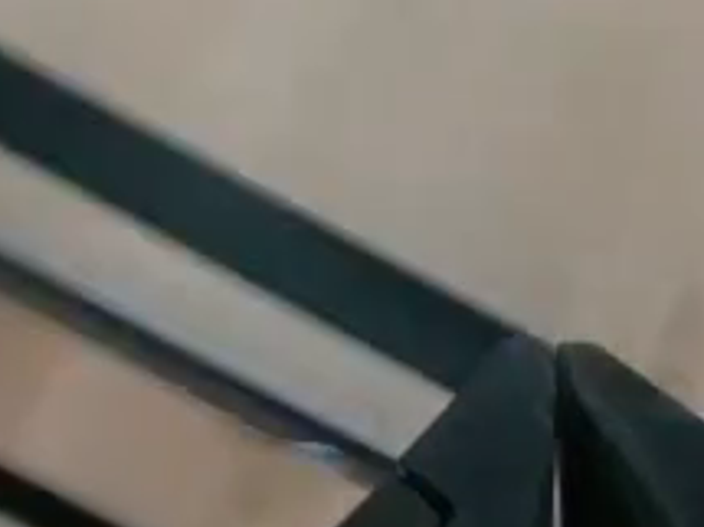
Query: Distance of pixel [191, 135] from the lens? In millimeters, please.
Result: ~318 millimeters
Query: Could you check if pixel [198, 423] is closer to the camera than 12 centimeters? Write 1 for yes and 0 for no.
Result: 0
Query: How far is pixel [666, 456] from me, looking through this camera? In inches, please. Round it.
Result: ~3 inches
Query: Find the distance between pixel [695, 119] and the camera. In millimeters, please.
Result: ~362 millimeters
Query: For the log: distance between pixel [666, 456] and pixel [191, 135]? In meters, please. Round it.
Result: ~0.26 meters
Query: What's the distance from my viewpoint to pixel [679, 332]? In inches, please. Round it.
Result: ~13 inches
